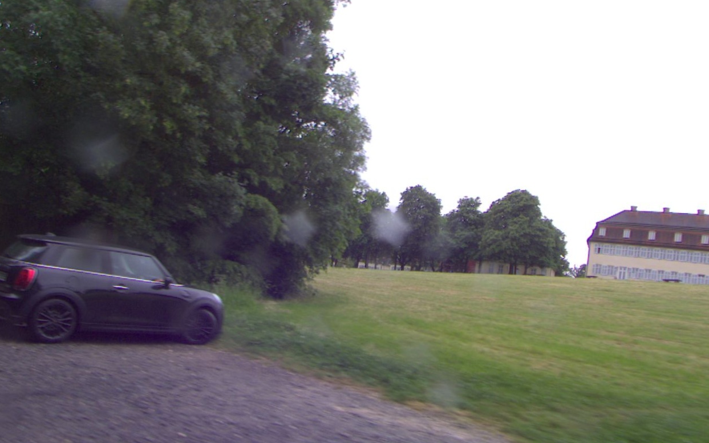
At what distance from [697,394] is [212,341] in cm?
829

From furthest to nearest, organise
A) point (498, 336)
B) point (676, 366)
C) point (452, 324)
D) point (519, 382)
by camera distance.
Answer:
point (452, 324) → point (498, 336) → point (676, 366) → point (519, 382)

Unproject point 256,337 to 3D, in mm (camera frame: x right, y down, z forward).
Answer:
(-1763, 2003, 9935)

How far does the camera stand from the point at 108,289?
7.97 m

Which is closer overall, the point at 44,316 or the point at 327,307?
the point at 44,316

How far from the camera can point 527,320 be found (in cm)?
1904

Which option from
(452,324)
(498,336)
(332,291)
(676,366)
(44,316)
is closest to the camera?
(44,316)

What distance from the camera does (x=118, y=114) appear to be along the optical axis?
12.9m

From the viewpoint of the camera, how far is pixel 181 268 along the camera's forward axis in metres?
15.9

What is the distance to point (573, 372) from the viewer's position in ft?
33.9

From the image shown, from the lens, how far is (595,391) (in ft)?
27.8

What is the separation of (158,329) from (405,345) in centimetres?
465

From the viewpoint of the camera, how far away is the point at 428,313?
19071mm

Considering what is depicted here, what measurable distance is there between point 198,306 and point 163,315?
0.66 metres

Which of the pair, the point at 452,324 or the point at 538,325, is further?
the point at 538,325

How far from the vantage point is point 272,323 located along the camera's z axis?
10.9 meters

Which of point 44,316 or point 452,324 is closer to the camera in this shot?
point 44,316

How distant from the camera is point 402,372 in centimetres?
836

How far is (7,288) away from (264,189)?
14.1m

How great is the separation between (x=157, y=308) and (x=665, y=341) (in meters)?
14.2

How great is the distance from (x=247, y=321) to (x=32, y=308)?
4.76m

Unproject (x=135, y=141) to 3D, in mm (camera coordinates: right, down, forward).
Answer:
(-6898, -2414, 17724)

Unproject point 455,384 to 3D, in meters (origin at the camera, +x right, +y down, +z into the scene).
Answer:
(1.43, 2.24, 7.91)
